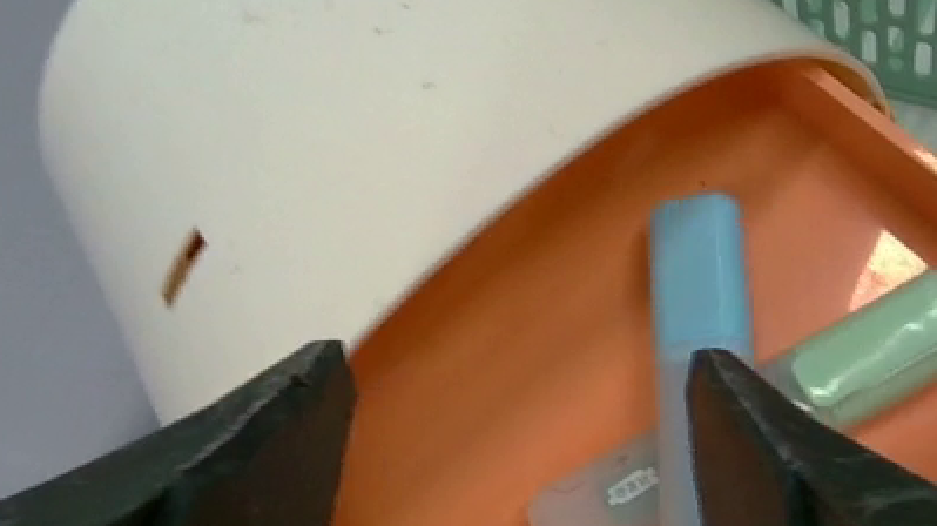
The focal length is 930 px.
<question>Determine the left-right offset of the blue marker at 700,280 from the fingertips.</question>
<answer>Right 42 mm.</answer>
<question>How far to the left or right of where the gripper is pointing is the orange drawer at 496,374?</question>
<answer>Left 9 mm.</answer>
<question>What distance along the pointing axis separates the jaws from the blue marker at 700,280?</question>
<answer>57 mm.</answer>
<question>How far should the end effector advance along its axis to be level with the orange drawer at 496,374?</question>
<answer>53 mm.</answer>
